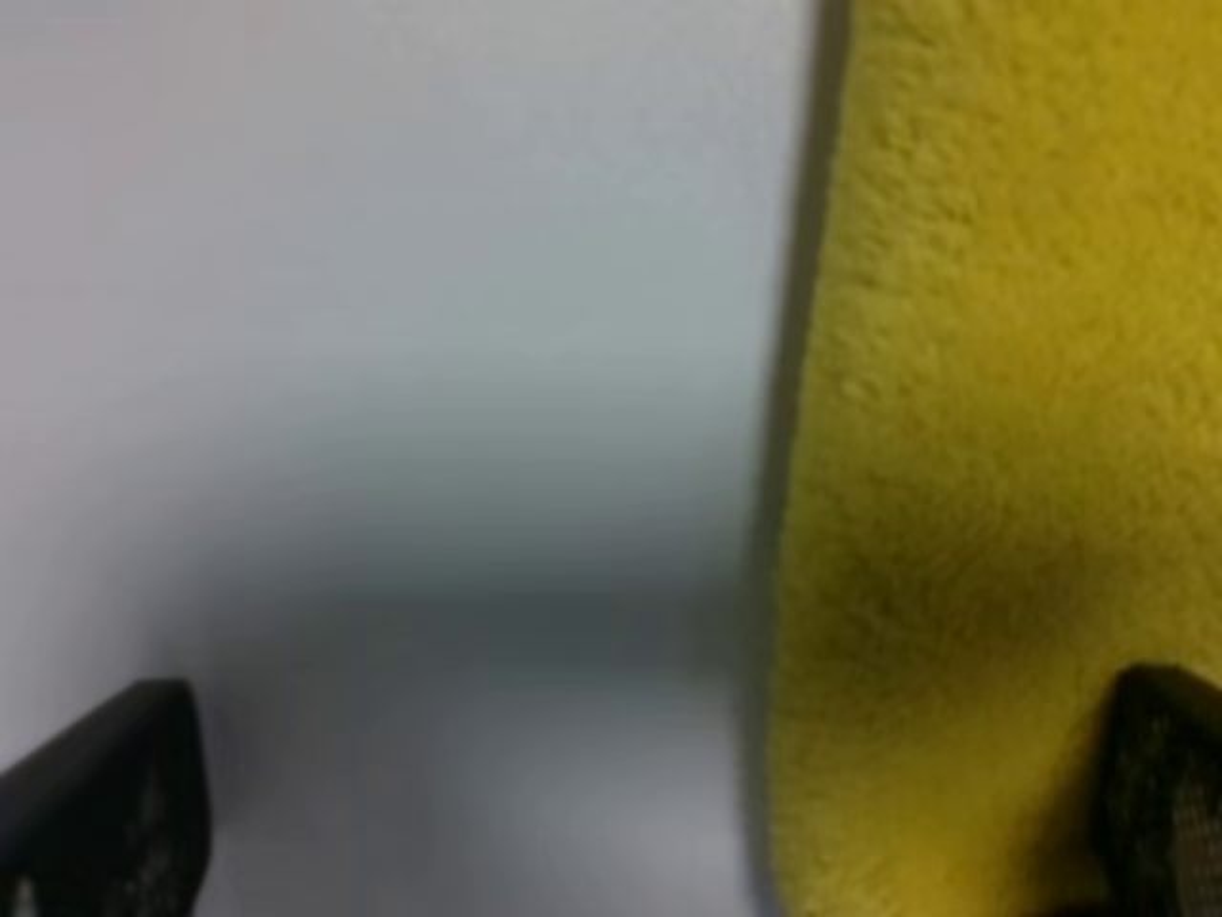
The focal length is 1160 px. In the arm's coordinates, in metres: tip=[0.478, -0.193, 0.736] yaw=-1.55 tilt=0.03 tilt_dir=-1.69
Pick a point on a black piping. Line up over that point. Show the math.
Black piping: at (787, 440)
Going straight down, the gripper lands at: (637, 735)
Error right in the picture: about 0.014 m
Error up in the picture: about 0.033 m
Picture right, in the arm's axes = (cos(yaw), sin(yaw)) = (cos(-1.55), sin(-1.55)) = (0.021, -1.000)
Picture up, in the arm's axes = (-sin(yaw), cos(yaw)) = (1.000, 0.021)
Move = error right * picture right + error up * picture up = 0.014 * (0.021, -1.000) + 0.033 * (1.000, 0.021) = (0.033, -0.013) m
Target = tip + move = (0.478, -0.193) + (0.033, -0.013) = (0.511, -0.206) m
Length of the move = sqrt(0.033^2 + (-0.013)^2) = 0.035 m
Already lined up (within 0.02 m)? 0.035 >= 0.02, so no
